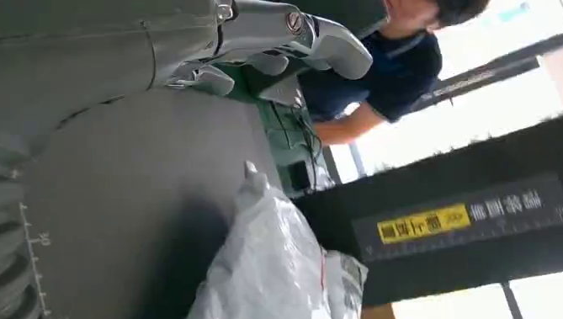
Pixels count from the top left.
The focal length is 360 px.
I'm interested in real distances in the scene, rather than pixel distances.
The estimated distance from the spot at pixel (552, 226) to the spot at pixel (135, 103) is forty centimetres.
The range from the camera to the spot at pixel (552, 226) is thirty-five centimetres.
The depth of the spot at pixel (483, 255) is thirty-seven centimetres.
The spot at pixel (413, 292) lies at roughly forty centimetres from the camera.
